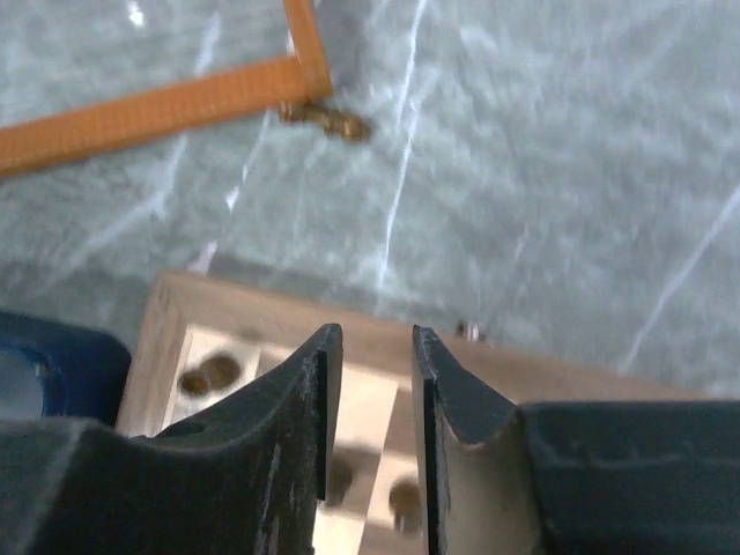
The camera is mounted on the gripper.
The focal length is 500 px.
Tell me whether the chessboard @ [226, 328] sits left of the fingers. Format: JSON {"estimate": true}
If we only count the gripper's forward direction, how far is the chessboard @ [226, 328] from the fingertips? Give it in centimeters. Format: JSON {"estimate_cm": 4.1}
